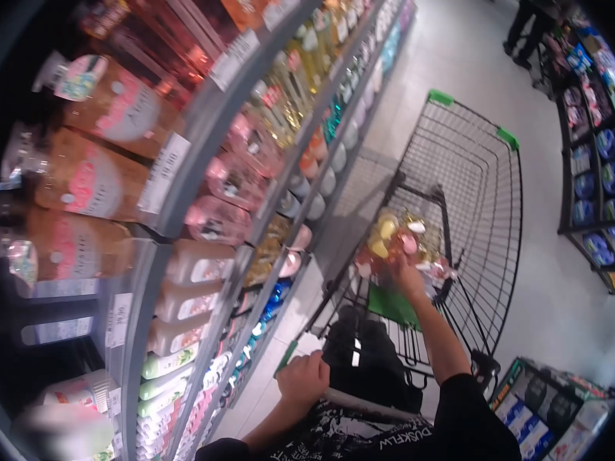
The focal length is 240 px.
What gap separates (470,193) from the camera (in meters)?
0.766

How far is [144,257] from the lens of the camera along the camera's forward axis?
255 mm

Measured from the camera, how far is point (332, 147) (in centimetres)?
92.3

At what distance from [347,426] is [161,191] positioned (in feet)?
1.477

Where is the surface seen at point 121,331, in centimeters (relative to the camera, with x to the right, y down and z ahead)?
(-27.6, 15.2, 24.7)

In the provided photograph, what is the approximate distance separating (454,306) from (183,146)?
902mm

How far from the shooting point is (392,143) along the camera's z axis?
4.325 ft

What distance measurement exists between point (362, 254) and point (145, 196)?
0.658 m

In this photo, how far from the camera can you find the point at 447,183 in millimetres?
798

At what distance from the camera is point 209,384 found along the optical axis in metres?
0.794

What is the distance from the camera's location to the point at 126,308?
24.9cm

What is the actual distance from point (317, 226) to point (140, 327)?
990 millimetres

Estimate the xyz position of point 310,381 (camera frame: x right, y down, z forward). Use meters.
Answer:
(0.007, 0.249, 0.332)

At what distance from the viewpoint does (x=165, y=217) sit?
0.846 feet

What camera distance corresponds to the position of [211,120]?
26.4 centimetres

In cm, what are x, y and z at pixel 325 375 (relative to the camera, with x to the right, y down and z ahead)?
(3.4, 25.8, 36.3)

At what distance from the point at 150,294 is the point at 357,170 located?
122.4cm

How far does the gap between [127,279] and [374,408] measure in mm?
490
